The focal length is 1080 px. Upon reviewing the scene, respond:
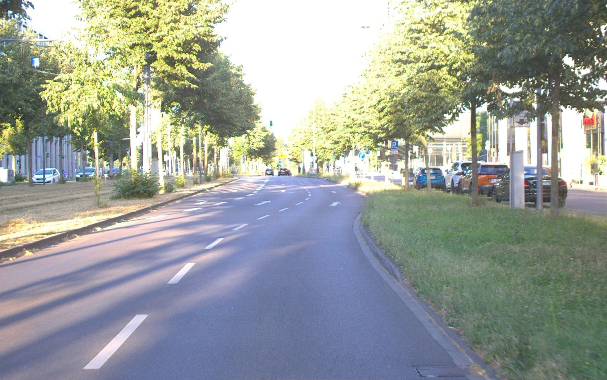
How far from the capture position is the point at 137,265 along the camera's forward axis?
1675 centimetres

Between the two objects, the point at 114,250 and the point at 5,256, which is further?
the point at 114,250

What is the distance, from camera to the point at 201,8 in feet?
139

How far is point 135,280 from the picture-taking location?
47.7 feet

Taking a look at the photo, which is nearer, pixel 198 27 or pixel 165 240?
pixel 165 240

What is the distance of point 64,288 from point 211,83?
38.3 metres

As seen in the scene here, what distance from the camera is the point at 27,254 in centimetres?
1824

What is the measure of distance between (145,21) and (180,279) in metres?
28.5

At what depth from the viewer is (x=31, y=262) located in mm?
17015

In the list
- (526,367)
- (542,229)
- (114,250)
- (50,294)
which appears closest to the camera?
(526,367)

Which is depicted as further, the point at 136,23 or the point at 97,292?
the point at 136,23

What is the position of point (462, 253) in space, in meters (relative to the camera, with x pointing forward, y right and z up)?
(16.52, 2.45, -1.02)

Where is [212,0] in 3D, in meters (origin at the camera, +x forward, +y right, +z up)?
(42.06, -3.46, 7.16)

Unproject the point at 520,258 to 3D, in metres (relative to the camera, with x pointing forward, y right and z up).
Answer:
(15.72, 3.18, -1.04)

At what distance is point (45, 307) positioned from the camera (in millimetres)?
11752

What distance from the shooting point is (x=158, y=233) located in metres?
24.3

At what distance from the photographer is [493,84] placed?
31.0 metres

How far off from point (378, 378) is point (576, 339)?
5.71 ft

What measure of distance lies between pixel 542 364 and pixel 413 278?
6663mm

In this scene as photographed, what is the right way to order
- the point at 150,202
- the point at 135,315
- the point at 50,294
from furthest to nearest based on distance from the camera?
the point at 150,202
the point at 50,294
the point at 135,315

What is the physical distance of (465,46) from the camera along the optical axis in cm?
2560

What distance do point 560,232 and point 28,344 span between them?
12.5m

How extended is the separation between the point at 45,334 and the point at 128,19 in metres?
32.8
